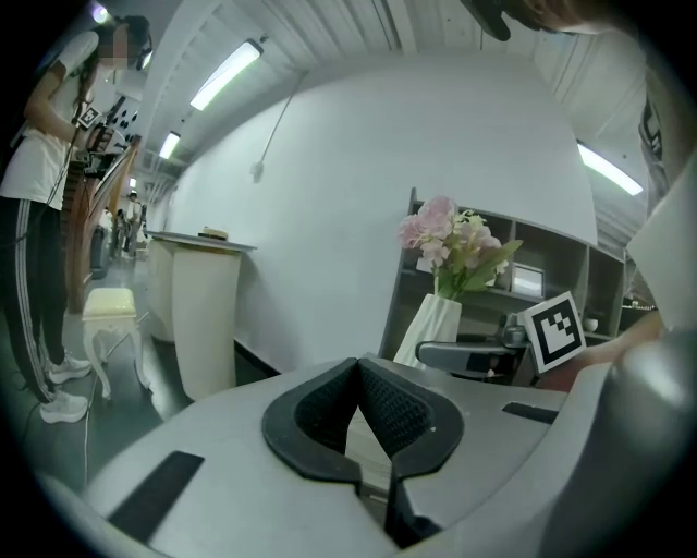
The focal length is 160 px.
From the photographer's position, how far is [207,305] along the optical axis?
0.532 metres

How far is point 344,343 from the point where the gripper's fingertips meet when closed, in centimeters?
57.7

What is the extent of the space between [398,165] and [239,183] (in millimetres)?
1134

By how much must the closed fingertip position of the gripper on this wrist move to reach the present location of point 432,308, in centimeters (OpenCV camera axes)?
(9.1, -1.9, 7.4)

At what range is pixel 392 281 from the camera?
58.2cm

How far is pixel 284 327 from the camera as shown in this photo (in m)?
0.769

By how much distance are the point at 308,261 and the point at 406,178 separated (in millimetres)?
535

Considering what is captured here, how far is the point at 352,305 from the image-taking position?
638mm

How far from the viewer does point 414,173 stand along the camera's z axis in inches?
21.75

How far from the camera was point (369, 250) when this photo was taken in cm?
61.5

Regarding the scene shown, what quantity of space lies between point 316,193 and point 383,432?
0.832 m

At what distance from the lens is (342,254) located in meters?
0.658

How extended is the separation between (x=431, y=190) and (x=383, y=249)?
0.289m

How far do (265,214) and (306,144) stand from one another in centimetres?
46.6

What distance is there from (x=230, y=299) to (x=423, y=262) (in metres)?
0.754

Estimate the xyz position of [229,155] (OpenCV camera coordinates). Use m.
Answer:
(-1.147, -1.186, 1.125)

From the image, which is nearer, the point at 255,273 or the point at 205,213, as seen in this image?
the point at 255,273

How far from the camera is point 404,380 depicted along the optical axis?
0.077 meters

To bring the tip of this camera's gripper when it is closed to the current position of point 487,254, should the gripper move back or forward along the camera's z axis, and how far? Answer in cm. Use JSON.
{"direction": "forward", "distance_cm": 3.3}

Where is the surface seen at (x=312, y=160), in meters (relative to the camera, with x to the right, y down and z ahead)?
(-0.199, -0.624, 0.737)

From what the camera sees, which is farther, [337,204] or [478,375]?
[337,204]

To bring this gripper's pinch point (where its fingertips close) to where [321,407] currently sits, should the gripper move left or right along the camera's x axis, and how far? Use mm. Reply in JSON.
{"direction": "left", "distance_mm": 22}

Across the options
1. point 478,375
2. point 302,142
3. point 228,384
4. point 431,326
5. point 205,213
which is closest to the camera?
point 478,375

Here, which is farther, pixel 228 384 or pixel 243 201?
pixel 243 201

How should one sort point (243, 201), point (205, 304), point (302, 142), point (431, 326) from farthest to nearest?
point (243, 201)
point (302, 142)
point (205, 304)
point (431, 326)

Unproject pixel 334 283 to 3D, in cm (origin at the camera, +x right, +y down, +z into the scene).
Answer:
(-6.3, 1.6, 66.8)

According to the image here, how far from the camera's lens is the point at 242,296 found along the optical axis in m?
0.905
